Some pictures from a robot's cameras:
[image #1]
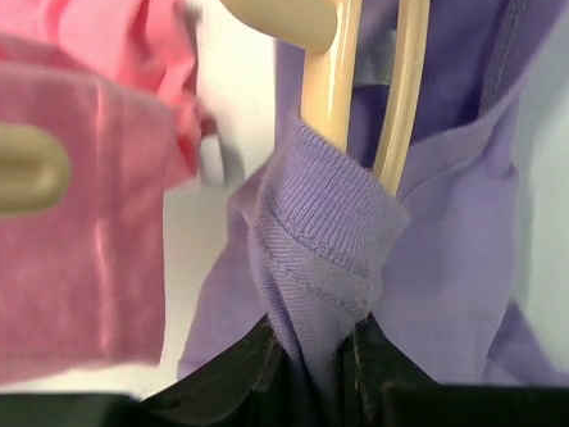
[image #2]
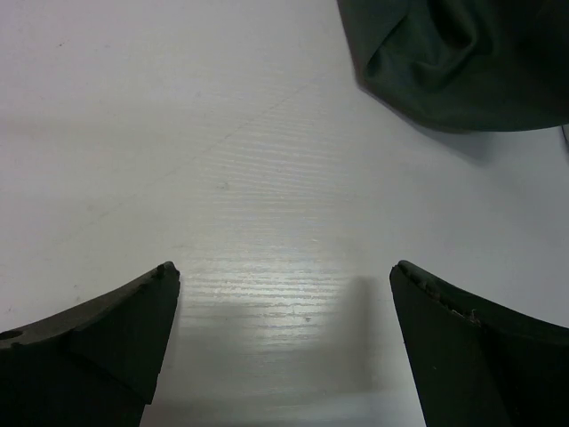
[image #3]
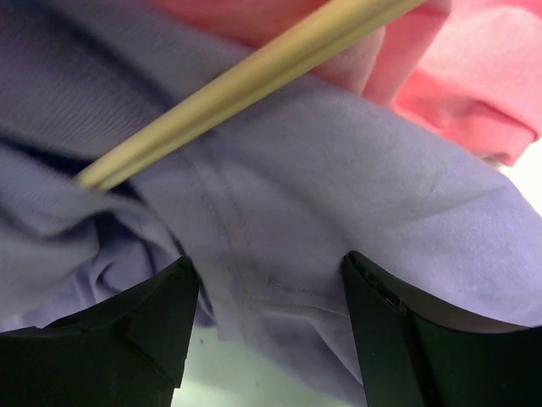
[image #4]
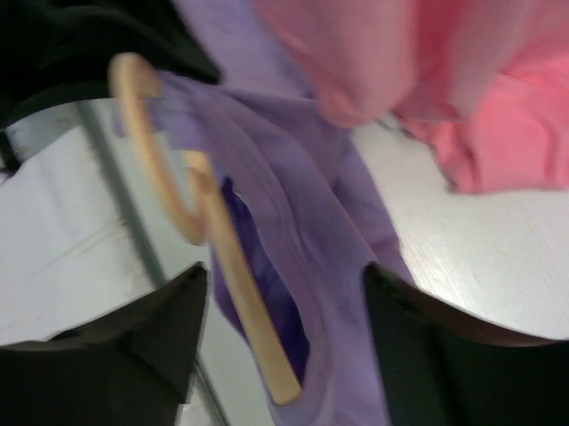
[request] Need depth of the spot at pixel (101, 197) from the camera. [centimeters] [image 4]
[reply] About 38.8 cm.
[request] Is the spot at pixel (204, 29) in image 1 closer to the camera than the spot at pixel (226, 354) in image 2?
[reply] No.
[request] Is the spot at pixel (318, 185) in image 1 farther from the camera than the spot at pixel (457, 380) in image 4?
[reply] Yes.
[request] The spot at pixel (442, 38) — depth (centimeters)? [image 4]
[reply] About 14.6 cm.
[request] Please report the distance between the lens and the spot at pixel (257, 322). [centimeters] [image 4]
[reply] About 17.7 cm.
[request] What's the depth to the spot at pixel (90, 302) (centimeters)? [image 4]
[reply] About 38.4 cm.
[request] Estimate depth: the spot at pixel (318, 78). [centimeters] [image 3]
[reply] About 9.8 cm.
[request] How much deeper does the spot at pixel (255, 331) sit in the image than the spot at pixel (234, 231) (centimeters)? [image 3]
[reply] About 2.4 cm.
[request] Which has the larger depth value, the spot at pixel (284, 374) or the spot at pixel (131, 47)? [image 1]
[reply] The spot at pixel (131, 47).
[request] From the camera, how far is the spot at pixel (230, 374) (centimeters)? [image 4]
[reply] About 34.7 cm.
